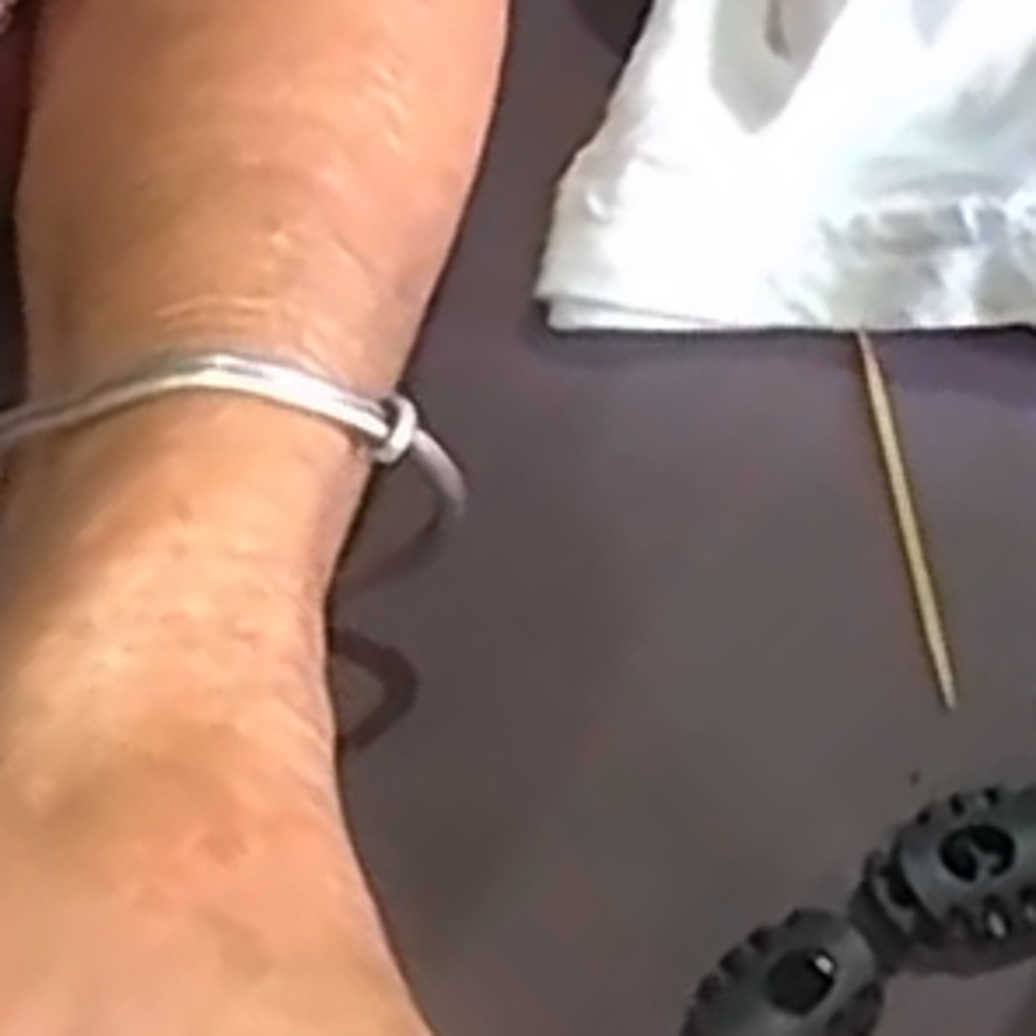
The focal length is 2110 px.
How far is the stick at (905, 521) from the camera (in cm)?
28.1
